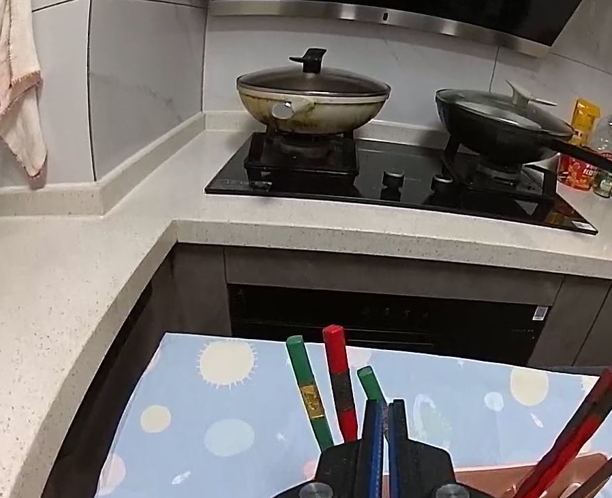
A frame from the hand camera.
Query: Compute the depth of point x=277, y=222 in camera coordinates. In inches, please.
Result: 24.8 inches
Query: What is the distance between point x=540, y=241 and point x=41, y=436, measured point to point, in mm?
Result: 746 millimetres
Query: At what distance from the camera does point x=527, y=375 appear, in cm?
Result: 41.5 centimetres
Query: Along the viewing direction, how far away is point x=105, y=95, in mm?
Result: 607 millimetres
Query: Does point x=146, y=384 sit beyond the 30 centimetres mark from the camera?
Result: yes
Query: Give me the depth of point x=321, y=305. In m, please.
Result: 0.708 metres
